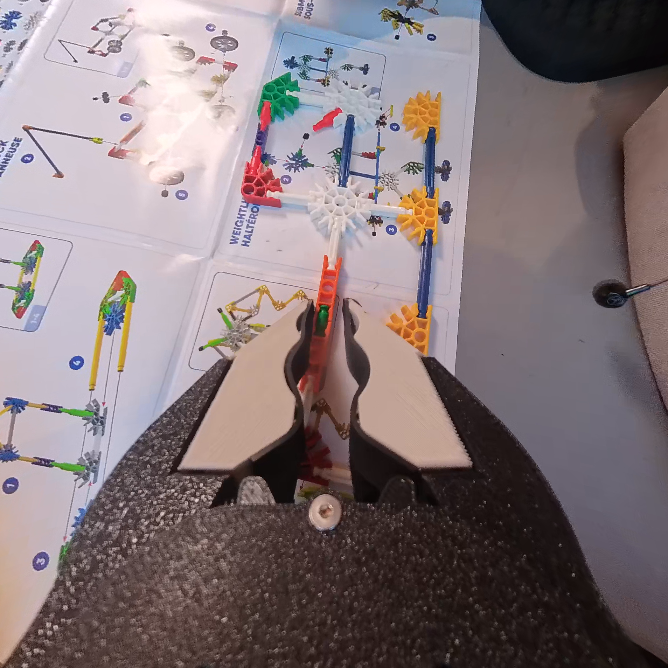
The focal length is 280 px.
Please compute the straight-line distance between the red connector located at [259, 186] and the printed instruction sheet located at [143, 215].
0.068 meters.
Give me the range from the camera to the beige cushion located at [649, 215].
0.163 meters.
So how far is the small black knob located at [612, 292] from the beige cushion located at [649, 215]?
0.047 meters.
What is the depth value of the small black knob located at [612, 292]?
0.167 meters.
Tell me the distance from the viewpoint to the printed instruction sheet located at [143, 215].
0.162 meters.
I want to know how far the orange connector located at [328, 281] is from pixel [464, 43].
0.218 meters.
